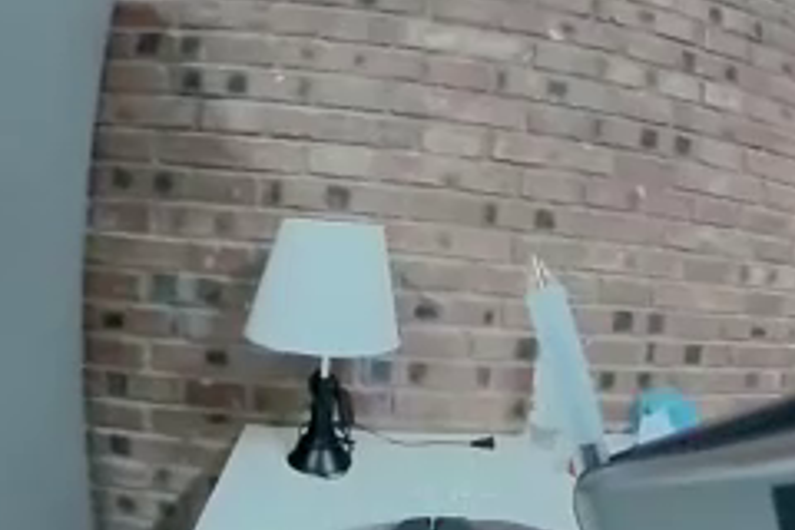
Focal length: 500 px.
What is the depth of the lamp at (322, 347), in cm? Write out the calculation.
Real size: about 15.8 cm
Edge pixels: (269, 347), (392, 347)
Apparent size = 392 - 269 = 123 px
Distance = focal length * real size / apparent size = 500 * 15.8 / 123 = 64.2 cm
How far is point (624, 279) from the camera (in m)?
0.90
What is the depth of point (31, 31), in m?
0.48
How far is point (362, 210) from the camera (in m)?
0.82
